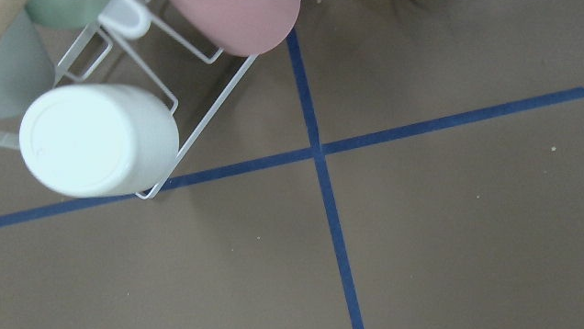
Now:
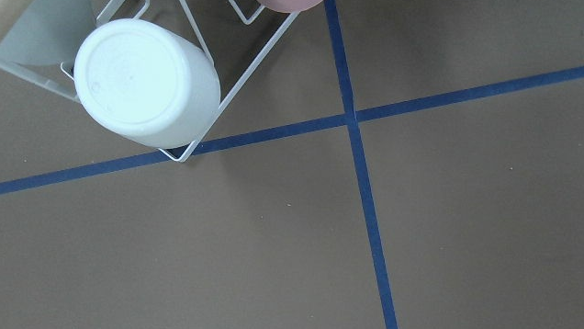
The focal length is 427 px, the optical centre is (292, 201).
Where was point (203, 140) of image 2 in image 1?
[170, 177]
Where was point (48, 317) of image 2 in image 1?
out of view
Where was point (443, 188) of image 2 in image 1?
[410, 219]
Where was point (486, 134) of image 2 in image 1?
[450, 164]
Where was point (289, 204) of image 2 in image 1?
[258, 238]
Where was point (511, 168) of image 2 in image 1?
[476, 197]
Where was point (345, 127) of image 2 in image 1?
[312, 160]
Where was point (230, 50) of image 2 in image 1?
[196, 87]
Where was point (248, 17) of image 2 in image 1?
[209, 57]
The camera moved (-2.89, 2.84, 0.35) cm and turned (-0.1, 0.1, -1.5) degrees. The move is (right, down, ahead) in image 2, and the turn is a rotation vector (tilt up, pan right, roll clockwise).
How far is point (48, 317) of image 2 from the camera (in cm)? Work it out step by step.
Match in image 1: out of view, so can't triangulate
Depth by eye ~ 38.2 cm
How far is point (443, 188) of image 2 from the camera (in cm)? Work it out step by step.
Match in image 1: (410, 219)
Lens distortion: small
Corrected for the turn = (410, 219) rotated by (0.1, -0.1, 1.5) degrees = (409, 221)
Parallax in x = 409 - 443 = -34 px
Pixels from centre = 409 - 292 = 117 px
Depth = (focal length * move right - pixels from centre * move ahead) / parallax = (427 * (-2.89) - 117 * 0.35) / (-34) = (-1234.03 - 40.95) / (-34) = -1274.98 / (-34) = 37.5 cm
